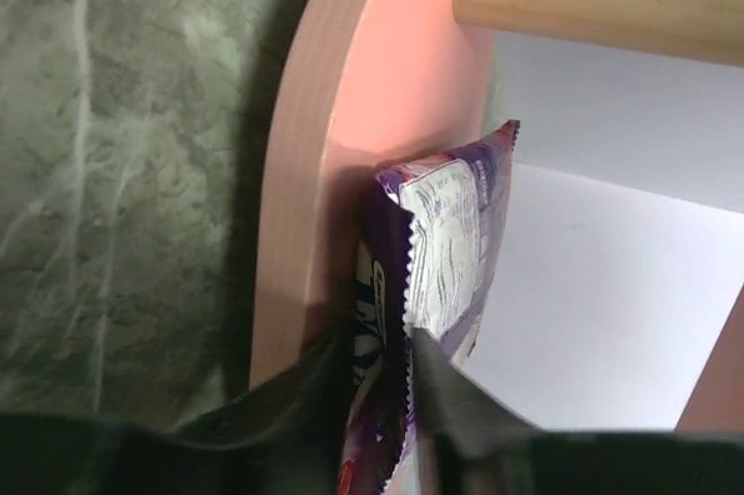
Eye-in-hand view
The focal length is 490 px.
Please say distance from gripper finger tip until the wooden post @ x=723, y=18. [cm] 13.8 centimetres.
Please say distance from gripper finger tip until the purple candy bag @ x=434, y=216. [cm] 3.9 centimetres.
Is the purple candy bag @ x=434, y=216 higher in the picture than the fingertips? Yes.
